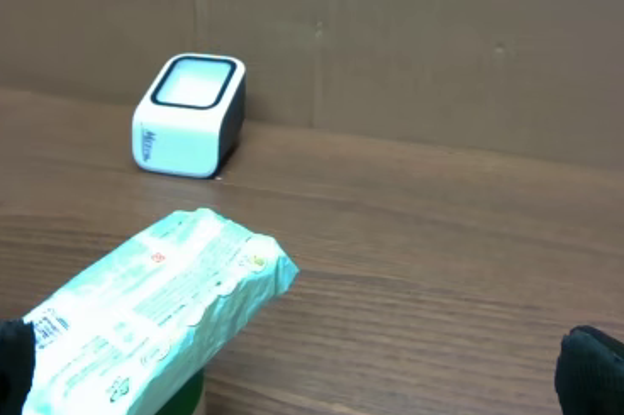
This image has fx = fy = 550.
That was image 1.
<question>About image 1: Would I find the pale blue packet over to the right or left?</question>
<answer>left</answer>
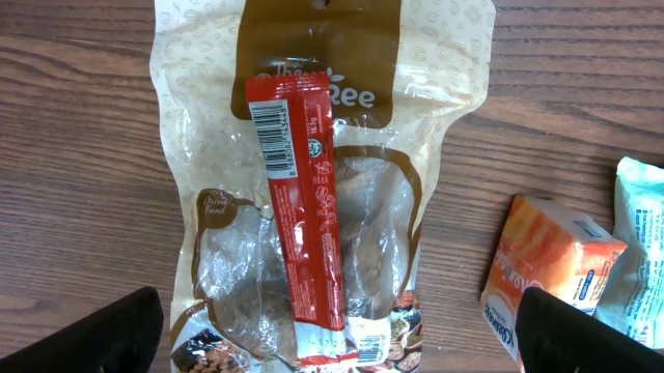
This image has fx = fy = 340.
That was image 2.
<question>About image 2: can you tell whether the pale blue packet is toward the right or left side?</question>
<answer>right</answer>
